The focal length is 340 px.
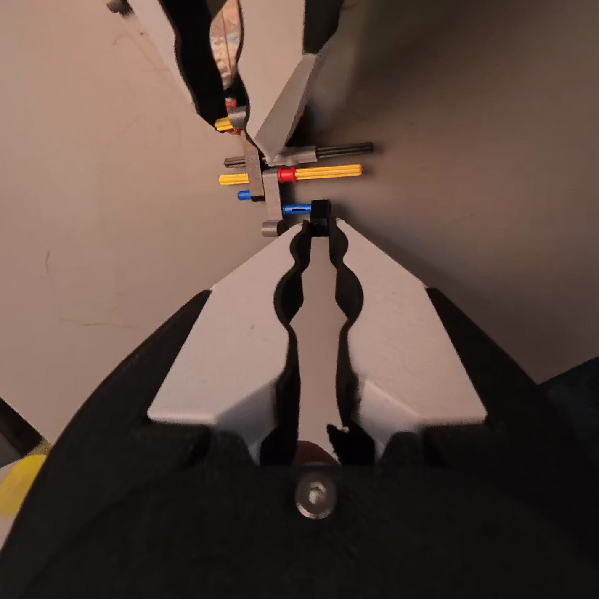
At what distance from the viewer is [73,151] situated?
0.185 meters

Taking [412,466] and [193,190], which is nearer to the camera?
[412,466]

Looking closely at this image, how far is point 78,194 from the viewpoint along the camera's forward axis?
7.74 inches

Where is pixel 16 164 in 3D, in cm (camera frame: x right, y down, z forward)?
(-16.4, -8.2, 19.8)

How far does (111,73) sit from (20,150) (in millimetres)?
78

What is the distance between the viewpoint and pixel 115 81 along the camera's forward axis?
0.162 m

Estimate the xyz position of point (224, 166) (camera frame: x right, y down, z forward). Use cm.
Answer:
(-3.8, -6.9, 16.7)

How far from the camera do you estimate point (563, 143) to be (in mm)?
125

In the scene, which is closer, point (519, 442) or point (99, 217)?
point (519, 442)

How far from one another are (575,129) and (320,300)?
136 mm

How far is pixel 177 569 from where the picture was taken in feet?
0.157

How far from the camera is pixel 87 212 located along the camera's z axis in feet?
0.656

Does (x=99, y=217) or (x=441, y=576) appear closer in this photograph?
(x=441, y=576)

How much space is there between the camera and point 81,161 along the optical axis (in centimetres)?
18.7

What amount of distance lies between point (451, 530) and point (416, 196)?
0.436ft

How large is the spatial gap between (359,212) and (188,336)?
107mm

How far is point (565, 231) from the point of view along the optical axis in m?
0.140

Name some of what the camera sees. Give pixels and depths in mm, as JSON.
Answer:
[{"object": "blue pin", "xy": [295, 208], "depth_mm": 158}]
